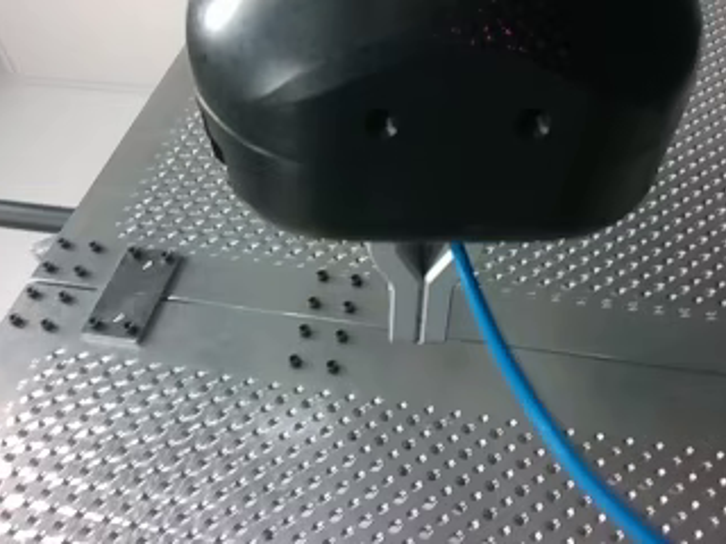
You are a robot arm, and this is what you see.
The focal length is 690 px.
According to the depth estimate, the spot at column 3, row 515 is 0.466 m from the camera.
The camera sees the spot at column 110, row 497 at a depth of 0.470 m.
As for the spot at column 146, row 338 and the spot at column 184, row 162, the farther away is the spot at column 184, row 162.
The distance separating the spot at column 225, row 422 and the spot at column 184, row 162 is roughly 0.312 m.
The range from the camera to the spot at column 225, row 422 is 0.505 m.
